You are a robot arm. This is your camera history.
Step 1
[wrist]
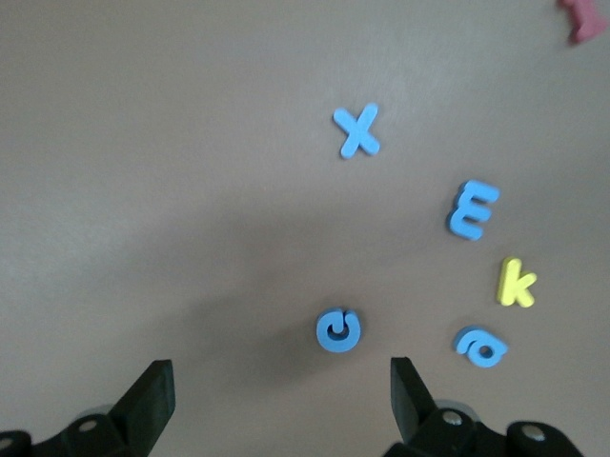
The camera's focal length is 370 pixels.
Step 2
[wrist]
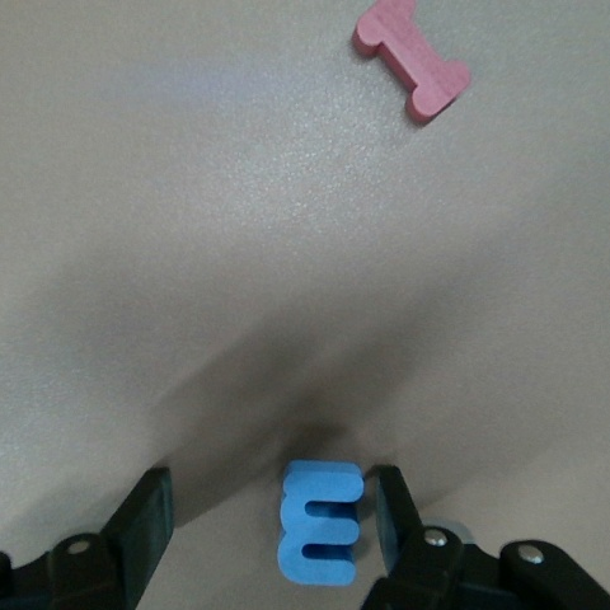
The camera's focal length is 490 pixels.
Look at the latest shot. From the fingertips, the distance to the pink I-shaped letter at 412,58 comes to 0.14 metres.
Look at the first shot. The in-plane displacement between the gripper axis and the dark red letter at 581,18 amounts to 0.18 metres right and 0.18 metres up.
